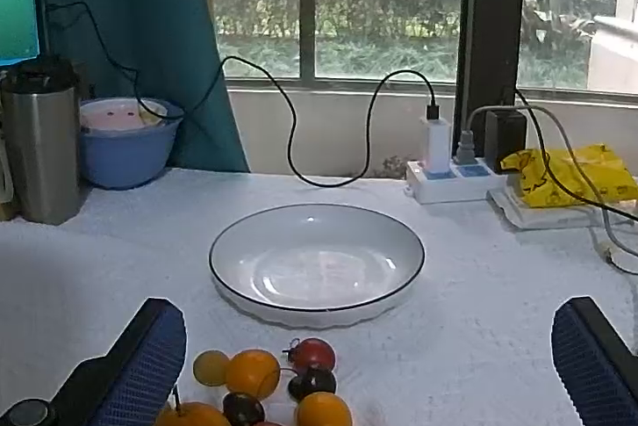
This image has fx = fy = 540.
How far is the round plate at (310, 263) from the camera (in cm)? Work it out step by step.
True span ≈ 17.3 cm
Edges: (211, 266), (422, 266)
Apparent span = 422 - 211 = 211 px
Distance = focal length * true span / apparent span = 540 * 17.3 / 211 = 44.3 cm
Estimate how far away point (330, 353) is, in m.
0.335
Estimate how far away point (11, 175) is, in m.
0.476
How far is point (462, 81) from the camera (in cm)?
74.0
